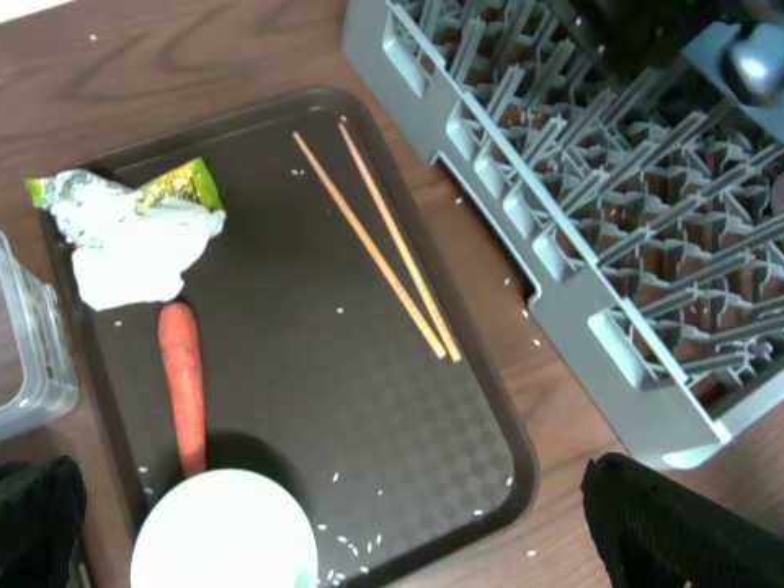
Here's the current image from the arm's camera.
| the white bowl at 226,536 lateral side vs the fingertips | Left. |
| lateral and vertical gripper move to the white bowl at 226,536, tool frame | 3 inches to the left, then 9 inches down. |
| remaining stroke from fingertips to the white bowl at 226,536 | 7 inches. |
